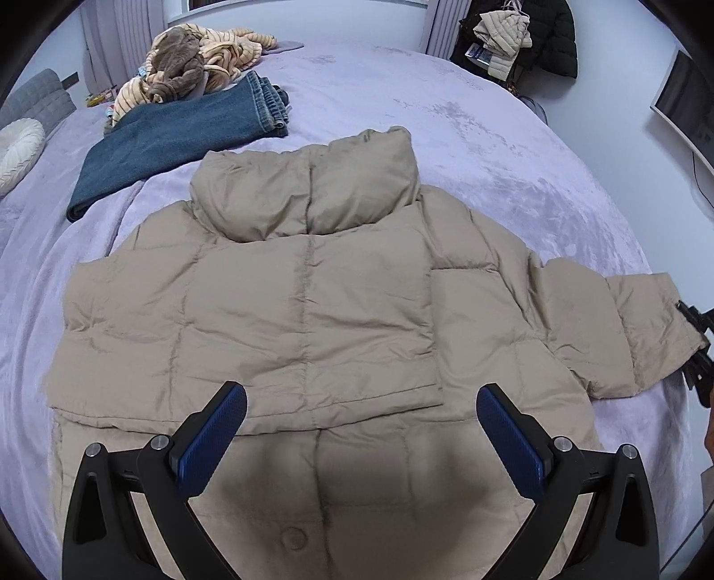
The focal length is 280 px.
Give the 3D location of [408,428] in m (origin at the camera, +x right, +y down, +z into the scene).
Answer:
(0.032, 0.081, 0.166)

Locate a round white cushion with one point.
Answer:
[17, 151]

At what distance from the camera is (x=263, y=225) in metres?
0.216

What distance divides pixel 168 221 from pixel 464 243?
0.919 feet

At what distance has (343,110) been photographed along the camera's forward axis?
1.349 ft

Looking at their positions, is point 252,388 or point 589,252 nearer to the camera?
point 252,388

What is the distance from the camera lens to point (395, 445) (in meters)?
0.159

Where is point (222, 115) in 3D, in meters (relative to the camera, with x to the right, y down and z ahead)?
(-0.229, -0.315, 0.339)

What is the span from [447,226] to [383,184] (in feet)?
0.220

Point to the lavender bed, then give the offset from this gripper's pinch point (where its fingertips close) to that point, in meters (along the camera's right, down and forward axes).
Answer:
(491, 147), offset (0.239, -0.320, 0.274)

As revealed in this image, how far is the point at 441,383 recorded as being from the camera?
18.1 cm

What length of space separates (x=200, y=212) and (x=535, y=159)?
557 millimetres

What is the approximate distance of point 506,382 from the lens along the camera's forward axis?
181mm

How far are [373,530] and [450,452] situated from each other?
0.071m

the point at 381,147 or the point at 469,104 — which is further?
the point at 469,104

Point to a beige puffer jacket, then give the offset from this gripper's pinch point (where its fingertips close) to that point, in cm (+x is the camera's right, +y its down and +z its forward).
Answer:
[312, 312], offset (-3.4, -2.9, 6.9)

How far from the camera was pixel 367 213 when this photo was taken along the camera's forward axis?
0.226 metres

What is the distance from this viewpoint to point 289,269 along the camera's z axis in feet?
0.671

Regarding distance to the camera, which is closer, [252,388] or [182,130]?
[252,388]

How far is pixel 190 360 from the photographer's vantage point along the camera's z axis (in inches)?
6.40
